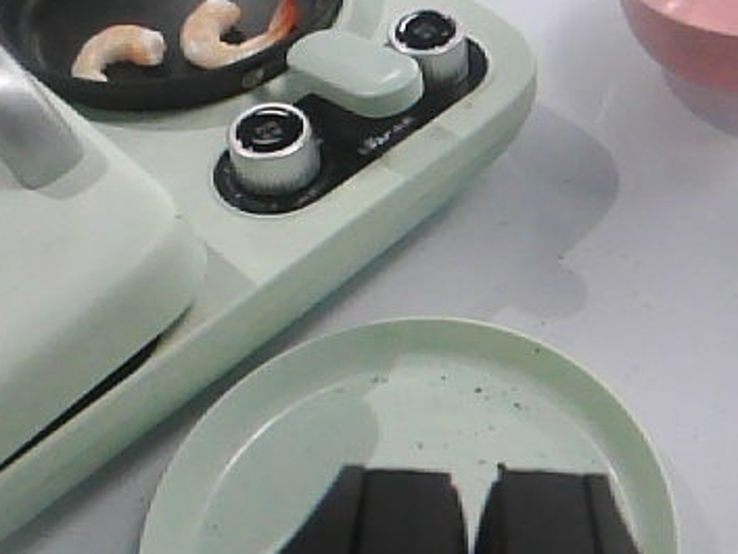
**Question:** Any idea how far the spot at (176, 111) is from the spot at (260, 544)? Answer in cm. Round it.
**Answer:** 19 cm

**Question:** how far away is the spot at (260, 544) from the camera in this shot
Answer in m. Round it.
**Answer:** 0.37 m

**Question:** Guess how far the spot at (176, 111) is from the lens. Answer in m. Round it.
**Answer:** 0.45 m

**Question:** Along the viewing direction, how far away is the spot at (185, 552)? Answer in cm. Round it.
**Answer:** 37 cm

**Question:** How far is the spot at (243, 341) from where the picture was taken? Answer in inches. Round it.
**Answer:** 15 in

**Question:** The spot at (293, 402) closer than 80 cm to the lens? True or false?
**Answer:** true

